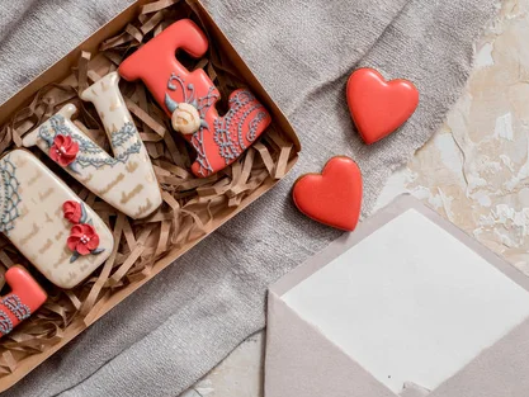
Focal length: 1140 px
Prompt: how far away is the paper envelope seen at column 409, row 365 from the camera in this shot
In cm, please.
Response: 67.4

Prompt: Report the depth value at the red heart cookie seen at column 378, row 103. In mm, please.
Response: 659

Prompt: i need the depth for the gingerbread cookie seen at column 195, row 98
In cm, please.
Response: 61.5

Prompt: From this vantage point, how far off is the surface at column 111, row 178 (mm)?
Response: 613

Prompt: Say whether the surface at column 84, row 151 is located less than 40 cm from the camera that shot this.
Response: No

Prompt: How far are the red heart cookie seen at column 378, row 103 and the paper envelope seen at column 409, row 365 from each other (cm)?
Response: 15.5

